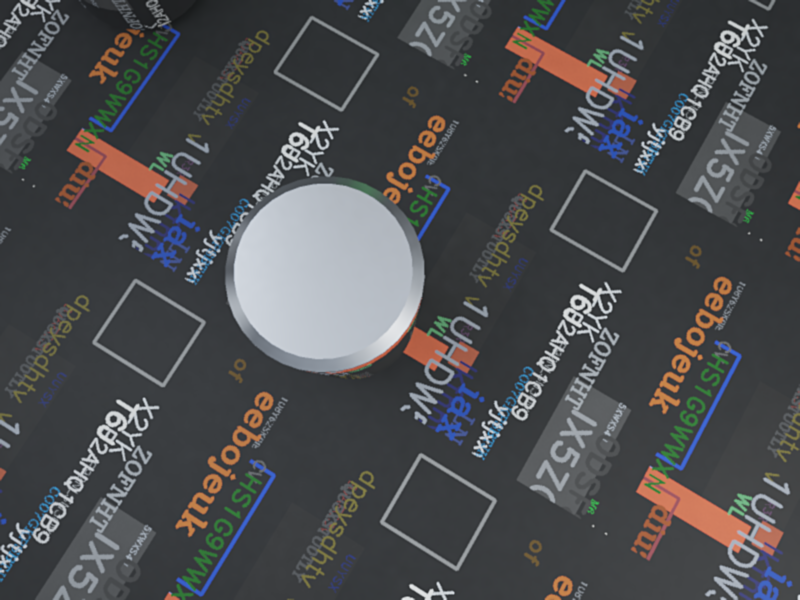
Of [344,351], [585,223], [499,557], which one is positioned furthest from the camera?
[585,223]

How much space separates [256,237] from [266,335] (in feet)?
0.11

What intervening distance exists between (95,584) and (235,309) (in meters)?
0.19

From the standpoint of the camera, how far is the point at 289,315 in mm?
202

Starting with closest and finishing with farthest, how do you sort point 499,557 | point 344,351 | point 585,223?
point 344,351 < point 499,557 < point 585,223

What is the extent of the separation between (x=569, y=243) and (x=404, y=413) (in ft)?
0.41

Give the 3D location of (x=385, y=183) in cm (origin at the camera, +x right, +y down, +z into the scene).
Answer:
(-0.8, -6.2, 33.6)

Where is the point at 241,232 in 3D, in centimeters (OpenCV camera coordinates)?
(-5.2, -2.2, 20.8)

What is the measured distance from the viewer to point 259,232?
20.6 cm

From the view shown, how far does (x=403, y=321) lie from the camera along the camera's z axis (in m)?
0.20

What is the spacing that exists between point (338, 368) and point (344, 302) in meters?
0.02

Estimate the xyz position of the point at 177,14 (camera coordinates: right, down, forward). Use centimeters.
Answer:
(-12.0, -15.5, 34.1)

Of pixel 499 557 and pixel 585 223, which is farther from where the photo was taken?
pixel 585 223

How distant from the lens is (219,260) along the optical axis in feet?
1.08

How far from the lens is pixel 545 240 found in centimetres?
33.1

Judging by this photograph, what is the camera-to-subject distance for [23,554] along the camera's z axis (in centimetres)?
30.8

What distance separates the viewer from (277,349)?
0.20m

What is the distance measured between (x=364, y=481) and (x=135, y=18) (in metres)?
0.27

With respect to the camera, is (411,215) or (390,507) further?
(411,215)

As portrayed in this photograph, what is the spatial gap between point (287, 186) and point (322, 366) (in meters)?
0.06

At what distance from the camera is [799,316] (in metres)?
0.33

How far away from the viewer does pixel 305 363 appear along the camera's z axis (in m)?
0.20
